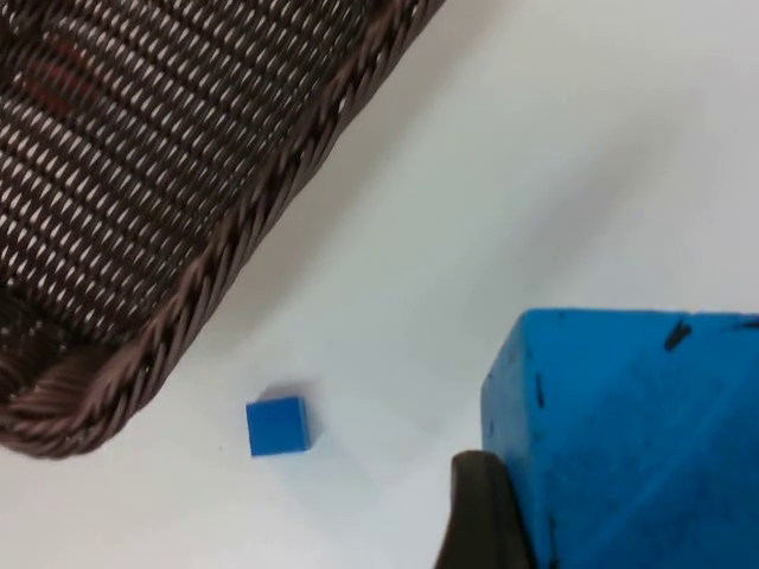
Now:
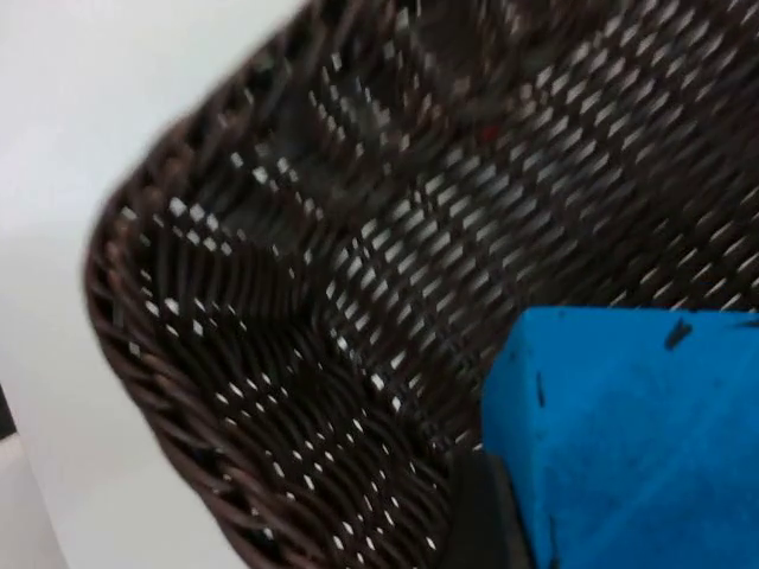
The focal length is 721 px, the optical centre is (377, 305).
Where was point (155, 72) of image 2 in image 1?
out of view
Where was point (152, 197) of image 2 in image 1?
out of view
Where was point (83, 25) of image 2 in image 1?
out of view
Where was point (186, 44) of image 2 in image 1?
out of view
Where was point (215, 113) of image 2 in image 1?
out of view
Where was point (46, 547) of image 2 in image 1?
out of view
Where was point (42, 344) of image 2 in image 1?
out of view
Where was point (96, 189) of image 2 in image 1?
out of view
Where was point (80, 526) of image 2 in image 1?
out of view
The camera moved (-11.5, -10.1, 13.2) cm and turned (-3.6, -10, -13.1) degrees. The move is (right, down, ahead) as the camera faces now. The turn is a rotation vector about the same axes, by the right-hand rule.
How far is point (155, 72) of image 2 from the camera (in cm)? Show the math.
Match in image 1: out of view, so can't triangulate
Depth ≈ 36.3 cm
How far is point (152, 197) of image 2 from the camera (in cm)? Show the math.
Match in image 1: out of view, so can't triangulate
Depth ≈ 17.5 cm
